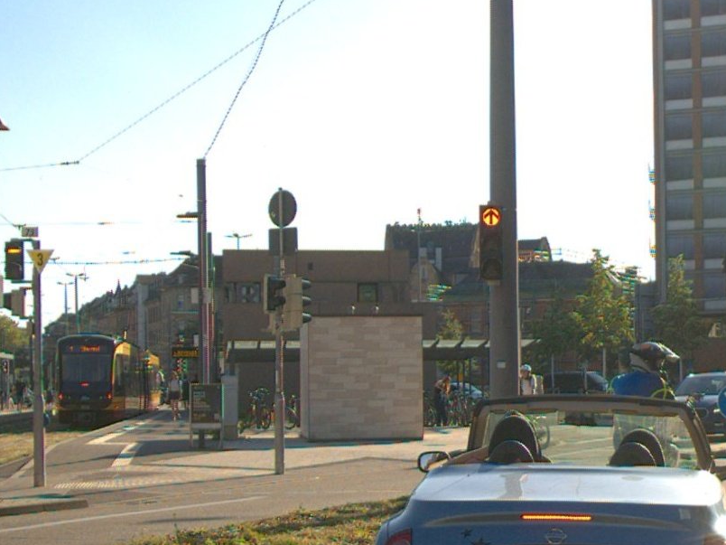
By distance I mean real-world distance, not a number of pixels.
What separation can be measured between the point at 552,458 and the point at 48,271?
615 inches

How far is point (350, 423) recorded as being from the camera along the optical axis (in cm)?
3463

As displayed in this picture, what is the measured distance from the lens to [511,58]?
1654 cm

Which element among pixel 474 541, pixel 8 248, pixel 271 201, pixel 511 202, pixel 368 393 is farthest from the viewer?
pixel 368 393

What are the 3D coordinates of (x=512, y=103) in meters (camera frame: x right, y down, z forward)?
(1.69, -1.82, 16.55)

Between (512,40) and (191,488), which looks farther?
(191,488)

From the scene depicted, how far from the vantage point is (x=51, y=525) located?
16.1 m

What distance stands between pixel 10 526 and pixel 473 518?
11.5 metres

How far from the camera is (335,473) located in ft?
81.5

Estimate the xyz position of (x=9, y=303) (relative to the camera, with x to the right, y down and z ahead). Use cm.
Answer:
(-434, 38, 1878)

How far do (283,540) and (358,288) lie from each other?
61532mm

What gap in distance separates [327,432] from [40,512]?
16.3 m

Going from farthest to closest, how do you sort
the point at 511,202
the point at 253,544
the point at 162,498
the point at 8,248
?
1. the point at 162,498
2. the point at 8,248
3. the point at 511,202
4. the point at 253,544

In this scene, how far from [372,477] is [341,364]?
37.6 feet

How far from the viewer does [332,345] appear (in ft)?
114

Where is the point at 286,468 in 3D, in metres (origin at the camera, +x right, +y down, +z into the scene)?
(-1.28, 3.16, 24.94)

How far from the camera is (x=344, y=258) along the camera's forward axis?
239ft

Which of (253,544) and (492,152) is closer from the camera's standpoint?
(253,544)

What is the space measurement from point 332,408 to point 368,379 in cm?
108

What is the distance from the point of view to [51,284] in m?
18.9

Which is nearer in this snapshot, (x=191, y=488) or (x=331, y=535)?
(x=331, y=535)

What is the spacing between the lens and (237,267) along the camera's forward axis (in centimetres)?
7247

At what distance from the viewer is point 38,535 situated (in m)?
14.9
